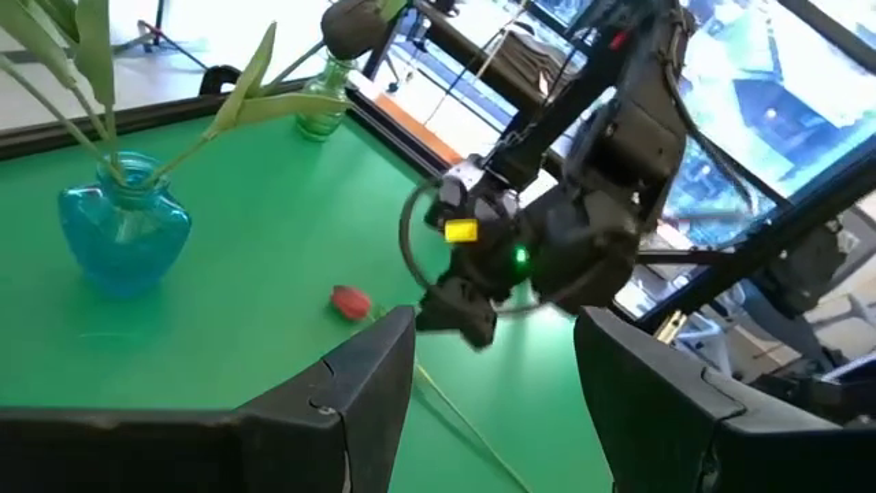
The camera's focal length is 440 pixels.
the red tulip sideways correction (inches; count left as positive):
4.4
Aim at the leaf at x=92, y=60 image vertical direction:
up
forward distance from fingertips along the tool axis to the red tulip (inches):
13.5
